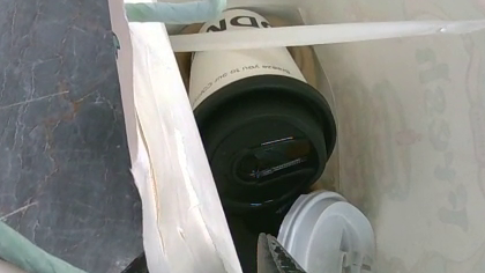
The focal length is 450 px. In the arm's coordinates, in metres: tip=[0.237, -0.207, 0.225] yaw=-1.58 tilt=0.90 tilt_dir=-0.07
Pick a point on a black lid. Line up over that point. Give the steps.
Black lid: pixel (267, 126)
Spot straight below the gripper: (214, 245)
Offset right in the image ≈ 0.033 m
Offset up in the image ≈ 0.050 m
Image right, in the arm's axes = (cos(yaw), sin(yaw)) = (cos(-1.58), sin(-1.58)) = (-0.009, -1.000)
Image up, in the arm's axes = (-sin(yaw), cos(yaw)) = (1.000, -0.009)
Move = offset right × image right + offset up × image up = 0.033 × (-0.009, -1.000) + 0.050 × (1.000, -0.009) = (0.050, -0.033) m
New position = tip + move = (0.237, -0.207) + (0.050, -0.033) = (0.287, -0.240) m
Distance to move = √(0.050² + (-0.033)²) = 0.060 m
Already lined up (within 0.02 m)? 0.060 ≥ 0.02, so no
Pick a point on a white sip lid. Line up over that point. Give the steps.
White sip lid: pixel (326, 234)
Spot straight below the gripper: (214, 245)
Offset right in the image ≈ 0.067 m
Offset up in the image ≈ -0.005 m (as if seen from straight overhead; perspective puts the point's pixel above the landing spot)
Image right, in the arm's axes = (cos(yaw), sin(yaw)) = (cos(-1.58), sin(-1.58)) = (-0.009, -1.000)
Image up, in the arm's axes = (-sin(yaw), cos(yaw)) = (1.000, -0.009)
Move = offset right × image right + offset up × image up = 0.067 × (-0.009, -1.000) + (-0.005) × (1.000, -0.009) = (-0.006, -0.067) m
New position = tip + move = (0.237, -0.207) + (-0.006, -0.067) = (0.231, -0.274) m
Distance to move = √((-0.006)² + (-0.067)²) = 0.067 m
Already lined up (within 0.02 m)? 0.067 ≥ 0.02, so no
